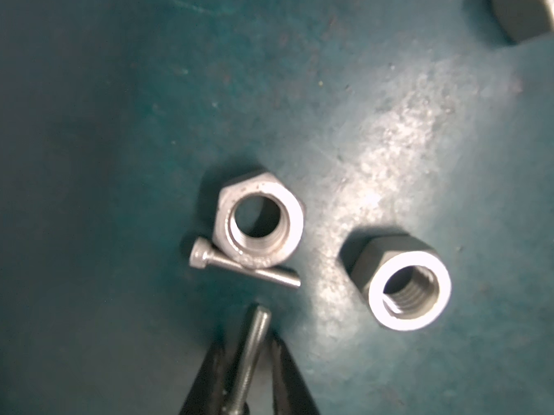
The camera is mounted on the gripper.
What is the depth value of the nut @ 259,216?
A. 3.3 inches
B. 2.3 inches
A
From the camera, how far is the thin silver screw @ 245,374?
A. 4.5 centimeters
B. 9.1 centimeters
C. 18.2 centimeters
B
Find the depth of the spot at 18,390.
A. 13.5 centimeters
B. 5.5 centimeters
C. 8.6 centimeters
C
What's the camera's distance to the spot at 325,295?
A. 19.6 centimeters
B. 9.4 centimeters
B
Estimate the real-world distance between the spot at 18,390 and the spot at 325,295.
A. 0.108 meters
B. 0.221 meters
A
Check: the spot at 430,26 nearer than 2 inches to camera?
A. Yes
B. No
B
